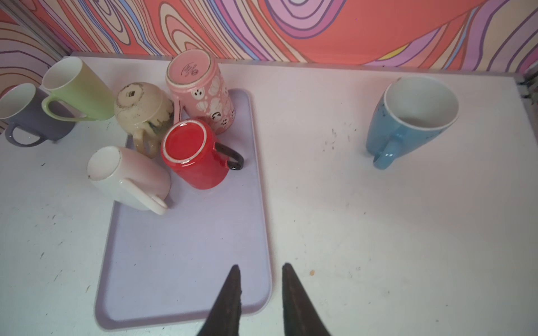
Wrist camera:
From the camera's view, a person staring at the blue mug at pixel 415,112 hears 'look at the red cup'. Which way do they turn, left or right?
left
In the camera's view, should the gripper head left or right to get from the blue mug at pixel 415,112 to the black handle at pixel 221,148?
left
